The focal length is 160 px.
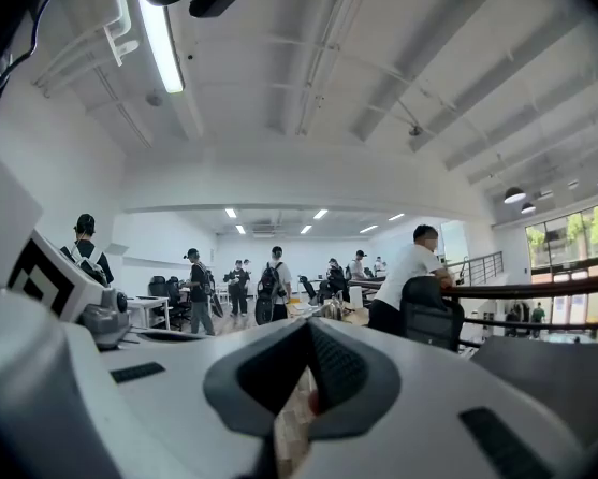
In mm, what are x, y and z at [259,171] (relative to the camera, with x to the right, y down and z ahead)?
(-581, -982, 2199)

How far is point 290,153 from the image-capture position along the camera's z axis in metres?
2.333

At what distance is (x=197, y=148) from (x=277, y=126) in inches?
51.42

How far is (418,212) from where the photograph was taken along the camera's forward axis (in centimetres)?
282.9

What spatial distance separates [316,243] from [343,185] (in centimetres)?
318.5

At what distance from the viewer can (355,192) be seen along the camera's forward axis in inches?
97.62

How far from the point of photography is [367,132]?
2.386 metres

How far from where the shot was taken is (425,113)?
1.935 meters

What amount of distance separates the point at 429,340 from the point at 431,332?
52 mm

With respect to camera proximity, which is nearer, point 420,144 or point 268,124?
point 268,124

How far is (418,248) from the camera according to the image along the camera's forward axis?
1110 mm

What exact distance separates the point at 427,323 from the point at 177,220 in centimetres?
526.8

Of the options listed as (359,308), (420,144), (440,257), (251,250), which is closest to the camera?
(359,308)

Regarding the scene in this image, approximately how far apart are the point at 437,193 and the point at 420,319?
12.261 feet

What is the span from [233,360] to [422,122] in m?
3.873

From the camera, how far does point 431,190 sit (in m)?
2.944

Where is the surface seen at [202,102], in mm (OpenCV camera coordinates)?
(-1327, -1822, 1595)

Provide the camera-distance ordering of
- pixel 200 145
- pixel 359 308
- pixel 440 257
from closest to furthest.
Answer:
1. pixel 359 308
2. pixel 200 145
3. pixel 440 257

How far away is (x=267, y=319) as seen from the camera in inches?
87.23

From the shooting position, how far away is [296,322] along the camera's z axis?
104mm

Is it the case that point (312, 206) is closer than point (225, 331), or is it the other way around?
point (312, 206)

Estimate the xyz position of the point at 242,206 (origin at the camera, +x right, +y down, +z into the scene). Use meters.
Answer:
(-0.789, -0.450, 2.151)

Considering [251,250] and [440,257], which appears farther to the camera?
[251,250]
